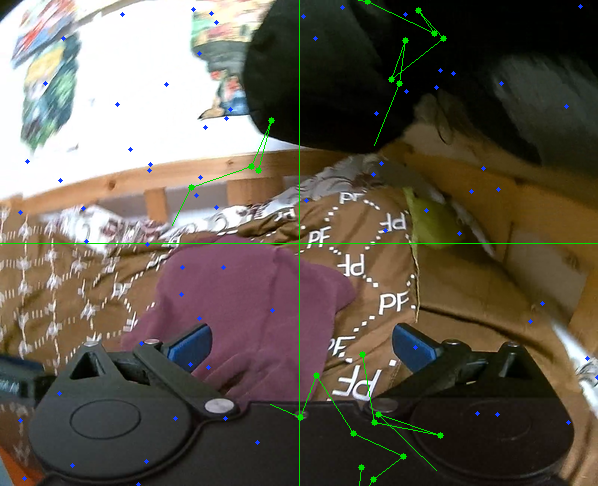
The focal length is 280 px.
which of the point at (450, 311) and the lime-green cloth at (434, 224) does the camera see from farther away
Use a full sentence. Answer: Out of the point at (450, 311) and the lime-green cloth at (434, 224), the one further from the camera is the lime-green cloth at (434, 224).
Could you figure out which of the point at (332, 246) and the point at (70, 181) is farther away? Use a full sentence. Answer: Of the two, the point at (332, 246) and the point at (70, 181), the farther is the point at (70, 181).
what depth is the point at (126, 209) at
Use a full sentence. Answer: Relative to the camera, the point at (126, 209) sits at a depth of 544 millimetres.
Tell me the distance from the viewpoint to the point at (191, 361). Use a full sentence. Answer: From the viewpoint of this photo, the point at (191, 361) is 105 millimetres away.
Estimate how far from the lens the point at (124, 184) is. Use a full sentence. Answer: Measured from the camera, the point at (124, 184) is 504 millimetres away.
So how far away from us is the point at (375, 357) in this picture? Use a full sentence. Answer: The camera's distance to the point at (375, 357) comes out to 195 millimetres.
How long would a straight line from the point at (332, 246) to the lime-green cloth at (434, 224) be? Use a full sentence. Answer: A string stretched from the point at (332, 246) to the lime-green cloth at (434, 224) would measure 133 millimetres.
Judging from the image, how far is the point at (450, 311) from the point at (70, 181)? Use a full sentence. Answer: A string stretched from the point at (450, 311) to the point at (70, 181) would measure 843 millimetres.
